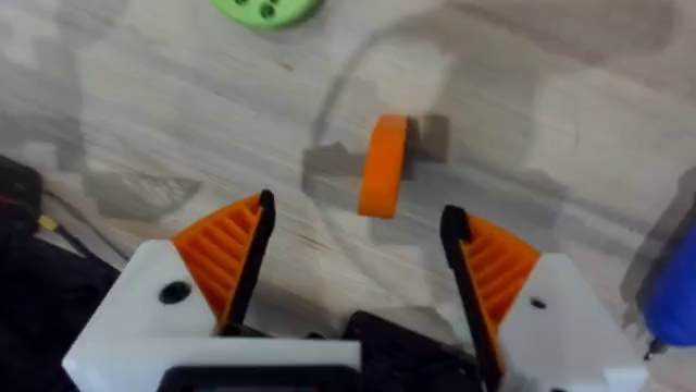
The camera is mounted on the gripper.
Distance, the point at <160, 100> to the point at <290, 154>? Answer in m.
0.108
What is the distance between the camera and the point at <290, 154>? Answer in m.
0.300
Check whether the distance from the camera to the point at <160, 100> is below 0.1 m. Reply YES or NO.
NO
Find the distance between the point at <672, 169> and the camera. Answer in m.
0.260
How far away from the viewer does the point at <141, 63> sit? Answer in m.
0.295
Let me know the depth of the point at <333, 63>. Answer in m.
0.272
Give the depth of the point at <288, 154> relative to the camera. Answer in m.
0.300
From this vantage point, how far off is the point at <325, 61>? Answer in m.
0.273
